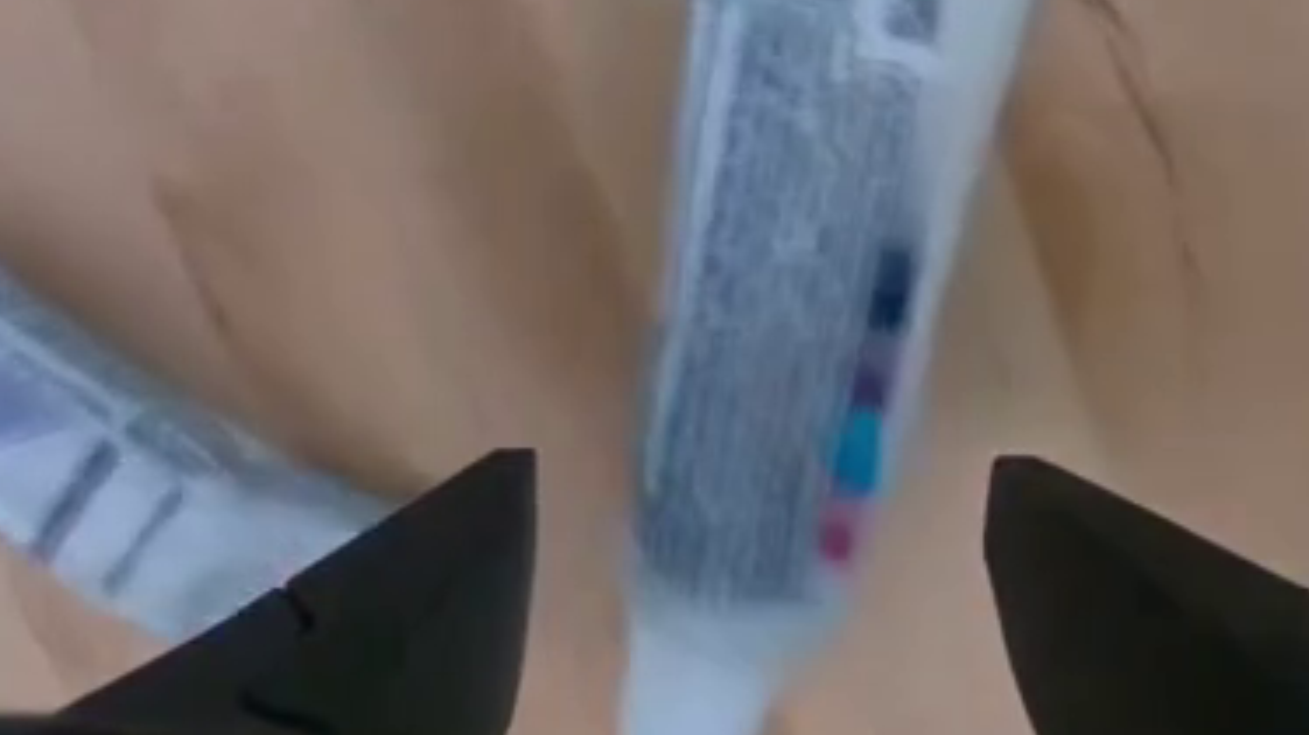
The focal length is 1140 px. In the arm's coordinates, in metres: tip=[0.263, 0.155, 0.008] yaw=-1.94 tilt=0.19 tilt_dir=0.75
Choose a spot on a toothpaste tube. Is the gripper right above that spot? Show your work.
Toothpaste tube: pixel (792, 243)
Spot straight below the gripper: (788, 492)
Offset right in the picture ~ 0.000 m
Offset up in the picture ~ 0.023 m
Picture right, in the arm's axes = (cos(yaw), sin(yaw)) = (cos(-1.94), sin(-1.94)) = (-0.361, -0.933)
Picture up, in the arm's axes = (-sin(yaw), cos(yaw)) = (0.933, -0.361)
Move = offset right * picture right + offset up * picture up = 0.000 * (-0.361, -0.933) + 0.023 * (0.933, -0.361) = (0.021, -0.008) m
Goal = tip + move = (0.263, 0.155) + (0.021, -0.008) = (0.284, 0.147) m
Length of the move = sqrt(0.021**2 + (-0.008)**2) = 0.022 m
Lined up (within 0.02 m)? 0.022 >= 0.02, so no
